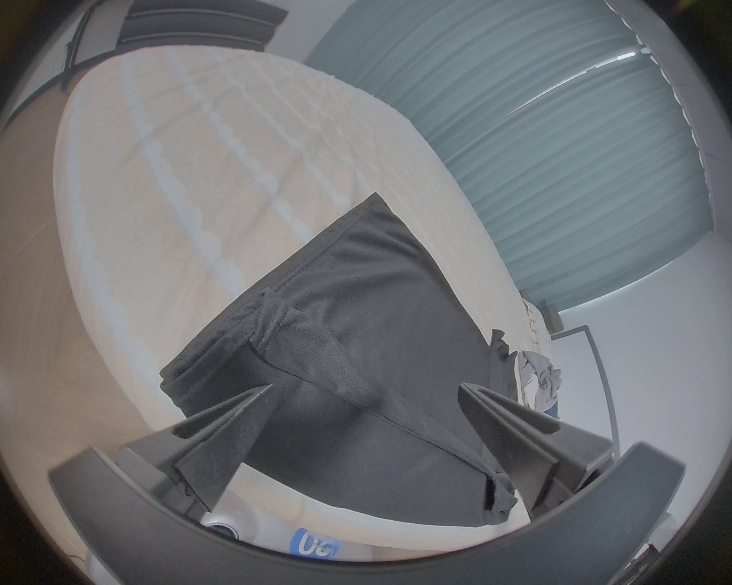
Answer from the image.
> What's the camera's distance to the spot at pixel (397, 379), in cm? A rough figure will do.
18 cm
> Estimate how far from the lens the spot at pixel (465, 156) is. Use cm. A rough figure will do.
116 cm
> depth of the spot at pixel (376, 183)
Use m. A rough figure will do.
0.30 m
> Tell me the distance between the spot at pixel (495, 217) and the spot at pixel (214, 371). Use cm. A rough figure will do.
175 cm
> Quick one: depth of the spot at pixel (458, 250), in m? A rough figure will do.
0.47 m
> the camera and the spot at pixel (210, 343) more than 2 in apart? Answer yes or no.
Yes
